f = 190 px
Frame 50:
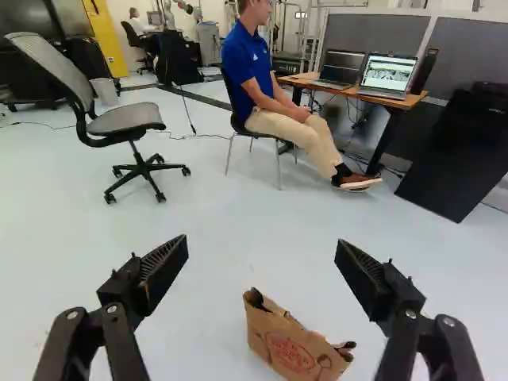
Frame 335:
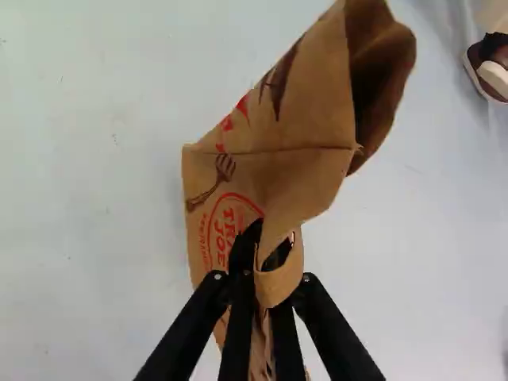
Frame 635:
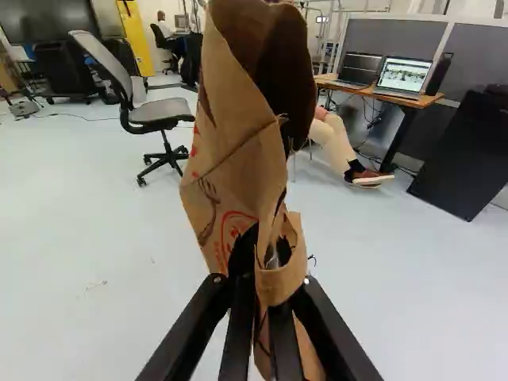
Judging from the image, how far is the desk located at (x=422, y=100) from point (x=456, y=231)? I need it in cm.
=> Approx. 96 cm
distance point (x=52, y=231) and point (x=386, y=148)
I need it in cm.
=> Approx. 300 cm
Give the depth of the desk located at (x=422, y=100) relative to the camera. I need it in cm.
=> Approx. 129 cm
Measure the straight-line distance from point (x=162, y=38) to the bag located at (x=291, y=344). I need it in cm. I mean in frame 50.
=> Approx. 581 cm
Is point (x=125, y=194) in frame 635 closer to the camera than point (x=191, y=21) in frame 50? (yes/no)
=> Yes
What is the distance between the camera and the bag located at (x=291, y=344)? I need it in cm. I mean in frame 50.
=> Approx. 61 cm
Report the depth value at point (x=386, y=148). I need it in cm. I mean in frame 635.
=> Approx. 202 cm
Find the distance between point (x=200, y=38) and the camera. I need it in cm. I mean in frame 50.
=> Approx. 580 cm
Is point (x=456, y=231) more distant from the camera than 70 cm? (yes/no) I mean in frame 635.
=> Yes
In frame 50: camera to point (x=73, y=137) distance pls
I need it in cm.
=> Approx. 241 cm
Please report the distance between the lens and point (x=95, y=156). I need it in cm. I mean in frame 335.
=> Approx. 46 cm
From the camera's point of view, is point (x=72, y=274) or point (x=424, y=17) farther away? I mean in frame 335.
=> Point (x=424, y=17)
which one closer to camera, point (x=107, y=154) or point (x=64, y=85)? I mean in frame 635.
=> Point (x=107, y=154)
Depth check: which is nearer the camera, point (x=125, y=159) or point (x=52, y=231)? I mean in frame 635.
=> Point (x=52, y=231)
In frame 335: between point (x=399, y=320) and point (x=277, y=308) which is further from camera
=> Point (x=399, y=320)
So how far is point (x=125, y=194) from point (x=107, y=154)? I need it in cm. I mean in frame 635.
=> Approx. 92 cm
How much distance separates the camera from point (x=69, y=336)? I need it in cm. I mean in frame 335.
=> Approx. 45 cm
